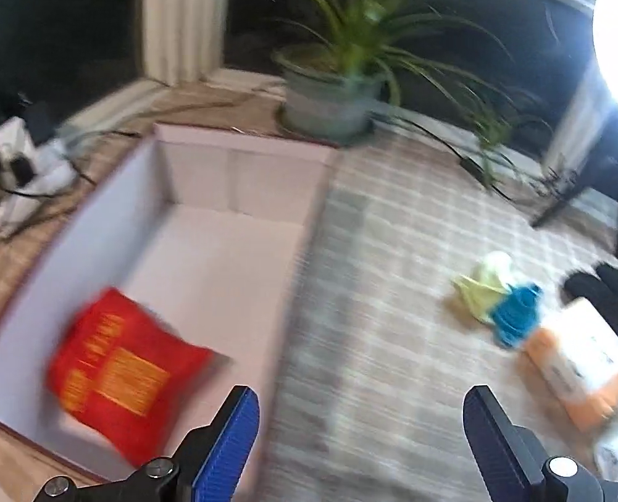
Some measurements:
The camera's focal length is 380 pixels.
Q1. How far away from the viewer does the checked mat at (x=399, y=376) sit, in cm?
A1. 28.7 centimetres

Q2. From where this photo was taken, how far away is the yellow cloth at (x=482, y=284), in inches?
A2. 12.9 inches

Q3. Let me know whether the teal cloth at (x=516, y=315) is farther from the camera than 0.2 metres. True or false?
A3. True

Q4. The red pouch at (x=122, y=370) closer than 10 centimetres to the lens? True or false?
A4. False

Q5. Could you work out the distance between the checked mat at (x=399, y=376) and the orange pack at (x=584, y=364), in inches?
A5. 6.6 inches

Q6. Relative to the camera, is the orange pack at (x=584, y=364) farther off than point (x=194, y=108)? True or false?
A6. False

